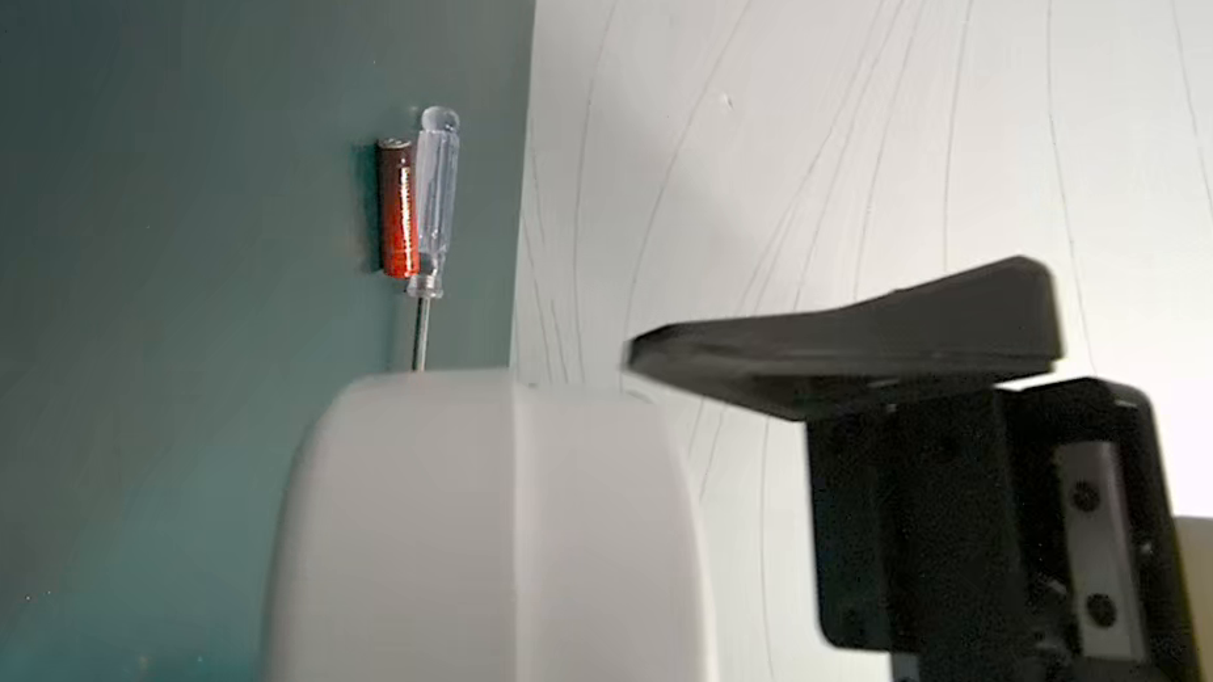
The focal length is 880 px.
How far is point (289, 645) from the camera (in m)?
0.07
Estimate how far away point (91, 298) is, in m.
0.15
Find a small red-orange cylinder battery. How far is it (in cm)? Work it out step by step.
Pixel: (399, 230)
Edge pixels: (394, 139), (400, 278)
Apparent size = √((400 - 394)² + (278 - 139)²) = 139 px
Physical size ≈ 4.9 cm
Distance from the camera = focal length · physical size / apparent size = 880 · 4.9 / 139 = 31.0 cm
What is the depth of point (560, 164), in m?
0.70
